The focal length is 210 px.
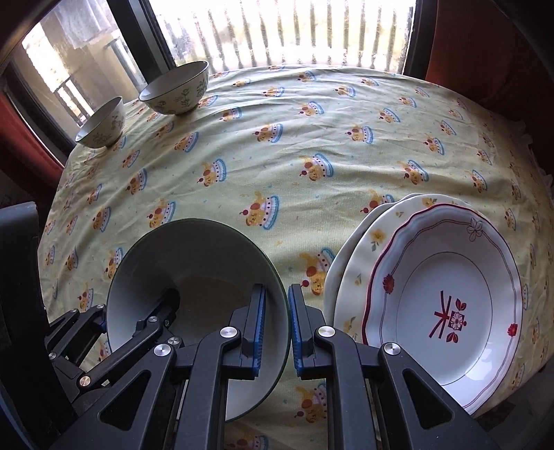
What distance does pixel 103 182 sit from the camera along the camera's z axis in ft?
0.88

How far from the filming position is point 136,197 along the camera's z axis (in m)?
0.24

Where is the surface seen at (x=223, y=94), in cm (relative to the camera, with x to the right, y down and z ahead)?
(-9.1, -25.2, 30.7)

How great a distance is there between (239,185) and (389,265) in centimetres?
16.6

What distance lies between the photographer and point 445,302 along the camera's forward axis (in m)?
0.13

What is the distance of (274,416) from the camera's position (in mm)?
131

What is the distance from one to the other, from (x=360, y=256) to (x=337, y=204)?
75 millimetres

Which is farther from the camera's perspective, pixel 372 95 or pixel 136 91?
pixel 136 91

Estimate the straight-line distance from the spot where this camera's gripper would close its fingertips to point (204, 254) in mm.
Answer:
54

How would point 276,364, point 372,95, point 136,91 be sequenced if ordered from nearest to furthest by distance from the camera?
point 276,364, point 372,95, point 136,91

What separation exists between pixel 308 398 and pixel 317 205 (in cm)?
17.5

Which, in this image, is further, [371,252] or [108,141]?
[108,141]

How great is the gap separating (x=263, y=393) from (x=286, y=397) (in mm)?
72

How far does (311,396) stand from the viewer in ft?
0.45

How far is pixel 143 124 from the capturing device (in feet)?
1.02

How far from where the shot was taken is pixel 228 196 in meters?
0.22

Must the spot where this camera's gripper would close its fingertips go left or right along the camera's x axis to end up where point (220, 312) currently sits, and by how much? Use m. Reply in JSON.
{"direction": "left", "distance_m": 0.040}

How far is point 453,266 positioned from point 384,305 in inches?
3.46

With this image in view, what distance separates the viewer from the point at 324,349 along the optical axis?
2.84 inches

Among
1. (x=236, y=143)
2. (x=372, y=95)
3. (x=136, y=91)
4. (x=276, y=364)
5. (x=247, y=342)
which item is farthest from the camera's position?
(x=136, y=91)

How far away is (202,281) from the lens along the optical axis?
0.14 m

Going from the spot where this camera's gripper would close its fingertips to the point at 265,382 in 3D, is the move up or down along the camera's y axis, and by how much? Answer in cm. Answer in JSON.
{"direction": "down", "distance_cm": 4.1}

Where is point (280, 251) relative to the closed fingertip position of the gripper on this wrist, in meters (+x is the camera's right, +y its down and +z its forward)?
(0.003, -0.024, 0.057)

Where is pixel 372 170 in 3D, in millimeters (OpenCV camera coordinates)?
(105, -72, 206)

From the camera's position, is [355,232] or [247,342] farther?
[355,232]

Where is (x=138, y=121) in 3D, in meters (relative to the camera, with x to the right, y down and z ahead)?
(-0.277, -0.235, 0.320)

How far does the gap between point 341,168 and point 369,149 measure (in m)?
0.05
